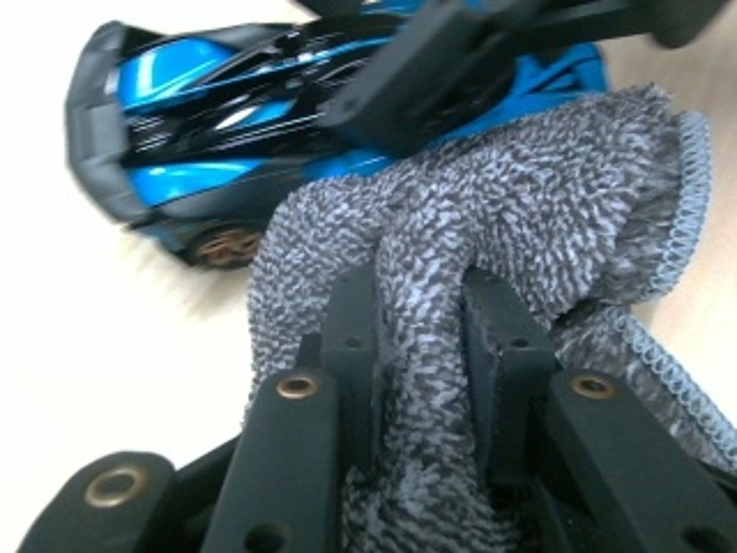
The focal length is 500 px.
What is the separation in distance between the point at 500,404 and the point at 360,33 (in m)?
0.110

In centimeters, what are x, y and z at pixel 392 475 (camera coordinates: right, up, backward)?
(0.3, -2.7, -6.9)

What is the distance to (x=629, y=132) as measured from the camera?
0.282 ft

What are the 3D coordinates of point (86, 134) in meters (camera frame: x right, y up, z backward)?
(-0.067, 0.034, -0.118)

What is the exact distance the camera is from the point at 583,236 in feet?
0.272

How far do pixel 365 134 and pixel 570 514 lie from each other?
3.15 inches

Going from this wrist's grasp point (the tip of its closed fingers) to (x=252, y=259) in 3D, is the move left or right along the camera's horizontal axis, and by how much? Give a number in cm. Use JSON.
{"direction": "left", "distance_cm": 4.1}

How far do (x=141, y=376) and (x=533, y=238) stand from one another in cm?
10.2

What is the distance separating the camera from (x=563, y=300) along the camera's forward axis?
84 millimetres

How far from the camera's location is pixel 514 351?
0.065m

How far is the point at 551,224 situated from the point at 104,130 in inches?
4.12

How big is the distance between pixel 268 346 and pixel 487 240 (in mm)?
44

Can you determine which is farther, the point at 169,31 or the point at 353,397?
the point at 169,31

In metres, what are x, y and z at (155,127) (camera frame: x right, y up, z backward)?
(-0.054, 0.037, -0.125)

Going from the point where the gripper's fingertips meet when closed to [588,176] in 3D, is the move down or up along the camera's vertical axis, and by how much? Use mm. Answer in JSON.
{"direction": "up", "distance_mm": 24}

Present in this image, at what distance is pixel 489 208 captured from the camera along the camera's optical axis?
0.085 meters

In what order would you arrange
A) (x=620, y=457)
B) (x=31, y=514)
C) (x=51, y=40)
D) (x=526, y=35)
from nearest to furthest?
(x=620, y=457)
(x=526, y=35)
(x=31, y=514)
(x=51, y=40)

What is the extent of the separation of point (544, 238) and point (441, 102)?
3.8cm

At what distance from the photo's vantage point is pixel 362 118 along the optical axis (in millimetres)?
104

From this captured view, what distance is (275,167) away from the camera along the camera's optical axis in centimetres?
12.2

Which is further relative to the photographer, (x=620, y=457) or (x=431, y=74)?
(x=431, y=74)

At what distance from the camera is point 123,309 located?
13.6 cm

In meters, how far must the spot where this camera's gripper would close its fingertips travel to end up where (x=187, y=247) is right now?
0.058

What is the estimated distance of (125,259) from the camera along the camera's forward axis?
14.2 centimetres

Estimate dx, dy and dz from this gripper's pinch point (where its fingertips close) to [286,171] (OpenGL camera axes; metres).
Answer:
(-0.029, 0.033, -0.009)

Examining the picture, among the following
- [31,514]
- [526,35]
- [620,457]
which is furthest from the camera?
[31,514]
